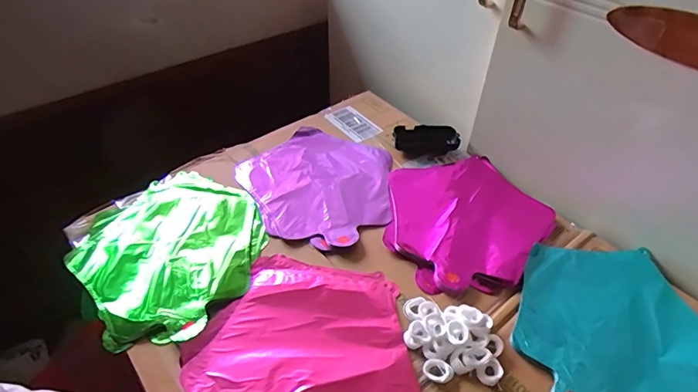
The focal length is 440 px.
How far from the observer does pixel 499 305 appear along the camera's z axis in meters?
0.545

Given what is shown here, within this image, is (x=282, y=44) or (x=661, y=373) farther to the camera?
(x=282, y=44)

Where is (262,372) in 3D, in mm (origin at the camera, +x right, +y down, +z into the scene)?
(-92, 189, 470)

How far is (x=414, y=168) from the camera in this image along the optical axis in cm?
72.9

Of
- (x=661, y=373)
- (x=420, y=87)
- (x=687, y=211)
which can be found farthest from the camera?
(x=420, y=87)

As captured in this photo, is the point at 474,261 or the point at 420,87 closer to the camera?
the point at 474,261

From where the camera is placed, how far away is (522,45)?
2.006 ft

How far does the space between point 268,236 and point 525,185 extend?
0.403 meters

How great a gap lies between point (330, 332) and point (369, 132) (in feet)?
1.332

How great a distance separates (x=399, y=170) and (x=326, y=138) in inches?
5.87

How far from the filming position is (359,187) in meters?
0.681

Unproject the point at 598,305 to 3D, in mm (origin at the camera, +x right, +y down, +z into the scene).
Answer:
(309, 137, 544)

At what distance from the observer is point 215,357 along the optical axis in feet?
1.579

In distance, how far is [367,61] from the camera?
1.205m

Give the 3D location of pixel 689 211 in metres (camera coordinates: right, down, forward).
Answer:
(0.448, 0.020, 0.575)

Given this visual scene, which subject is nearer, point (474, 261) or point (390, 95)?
point (474, 261)

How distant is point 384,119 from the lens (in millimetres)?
835

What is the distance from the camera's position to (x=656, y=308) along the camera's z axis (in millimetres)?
545

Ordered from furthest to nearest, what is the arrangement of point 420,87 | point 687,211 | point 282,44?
point 420,87 > point 282,44 > point 687,211

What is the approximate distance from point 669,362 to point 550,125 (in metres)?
0.332

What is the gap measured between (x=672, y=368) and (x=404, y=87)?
96.4 centimetres

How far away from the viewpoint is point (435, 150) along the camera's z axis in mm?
759

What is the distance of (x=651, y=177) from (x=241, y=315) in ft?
1.864
